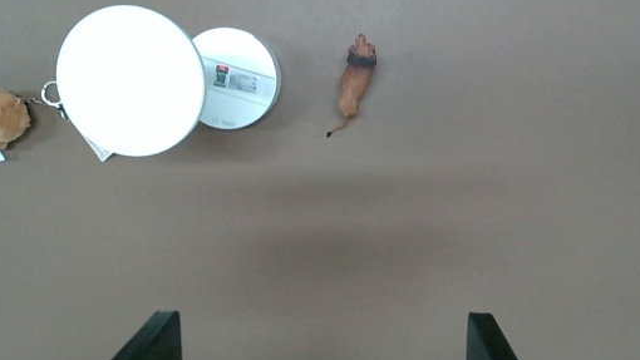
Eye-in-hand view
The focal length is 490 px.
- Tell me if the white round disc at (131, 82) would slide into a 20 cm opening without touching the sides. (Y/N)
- Y
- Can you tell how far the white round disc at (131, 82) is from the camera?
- About 0.38 m
